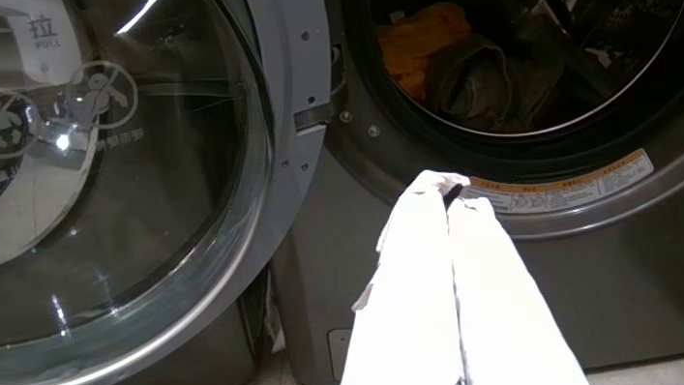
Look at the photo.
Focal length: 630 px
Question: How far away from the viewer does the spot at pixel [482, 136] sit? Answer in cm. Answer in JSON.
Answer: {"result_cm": 81.1}

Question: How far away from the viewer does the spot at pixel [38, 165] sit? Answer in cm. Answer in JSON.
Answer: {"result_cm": 52.1}

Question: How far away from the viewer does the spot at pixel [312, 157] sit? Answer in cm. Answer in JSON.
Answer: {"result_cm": 62.4}

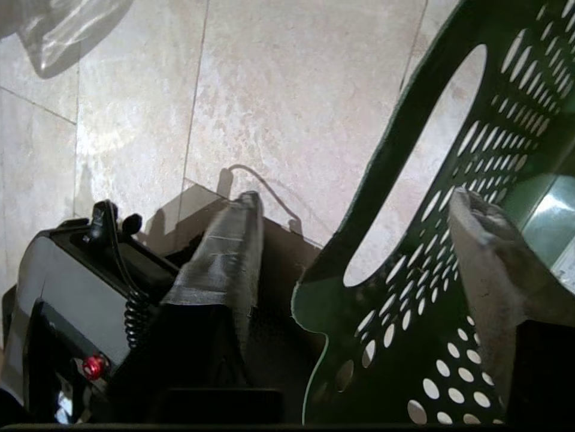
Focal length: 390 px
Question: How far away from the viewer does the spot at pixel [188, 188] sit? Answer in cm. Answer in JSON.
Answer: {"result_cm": 67.5}

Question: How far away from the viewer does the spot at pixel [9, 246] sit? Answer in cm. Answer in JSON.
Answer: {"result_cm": 111.4}

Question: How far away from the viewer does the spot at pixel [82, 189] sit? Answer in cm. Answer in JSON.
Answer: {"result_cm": 86.0}

